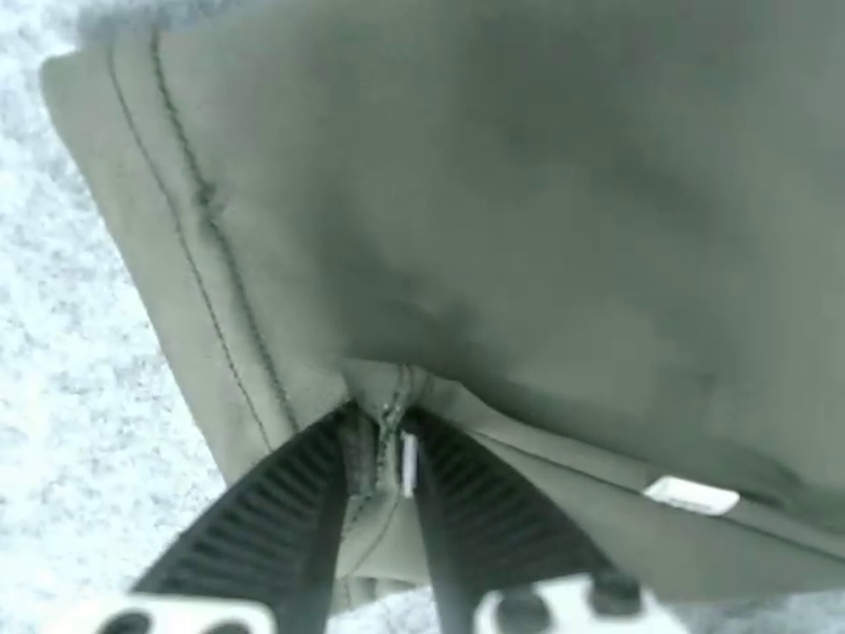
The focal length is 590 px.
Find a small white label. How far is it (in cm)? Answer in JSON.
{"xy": [691, 495], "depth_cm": 14.7}
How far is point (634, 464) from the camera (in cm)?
14.3
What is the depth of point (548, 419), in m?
0.139
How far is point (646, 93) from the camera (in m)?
0.112
